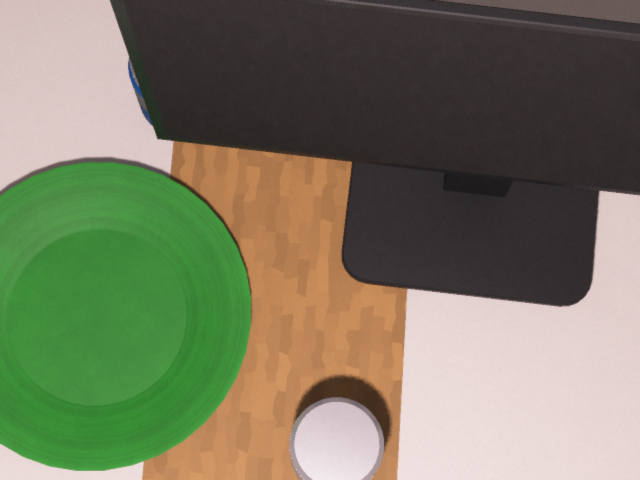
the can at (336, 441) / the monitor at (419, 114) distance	266 mm
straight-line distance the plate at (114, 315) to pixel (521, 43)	506 mm
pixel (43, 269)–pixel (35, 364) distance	84 mm
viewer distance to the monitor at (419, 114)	1041 mm
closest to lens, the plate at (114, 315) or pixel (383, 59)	pixel (383, 59)
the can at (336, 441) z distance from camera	1117 mm
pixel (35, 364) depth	1235 mm
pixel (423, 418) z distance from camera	1234 mm
